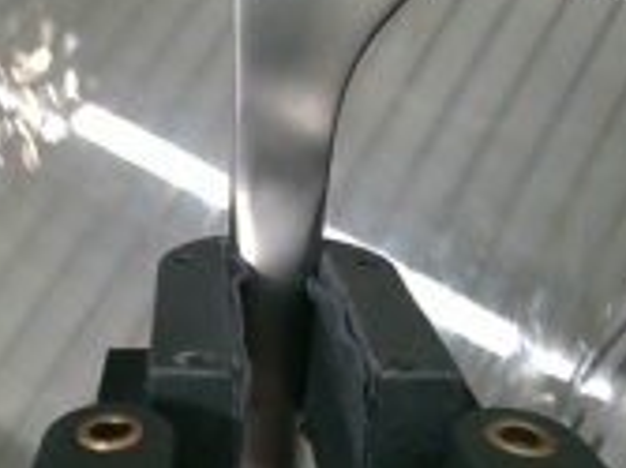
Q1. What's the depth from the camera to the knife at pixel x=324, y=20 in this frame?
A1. 0.090 m

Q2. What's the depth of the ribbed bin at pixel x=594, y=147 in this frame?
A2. 0.181 m

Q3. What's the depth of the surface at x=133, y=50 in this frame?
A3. 0.180 m

